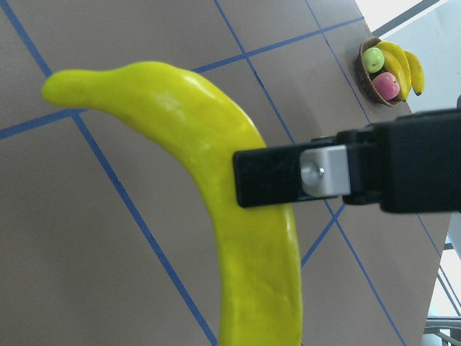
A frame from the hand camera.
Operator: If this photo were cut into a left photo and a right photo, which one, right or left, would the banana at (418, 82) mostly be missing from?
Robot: Left.
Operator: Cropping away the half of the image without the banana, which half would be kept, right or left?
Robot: Right.
